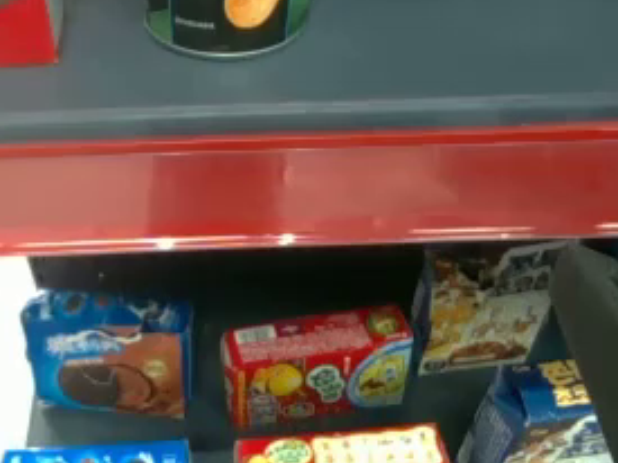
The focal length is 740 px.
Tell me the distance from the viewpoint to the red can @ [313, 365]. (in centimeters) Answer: Looks like 58.3cm.
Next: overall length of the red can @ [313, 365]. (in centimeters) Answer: Maybe 15.3cm.
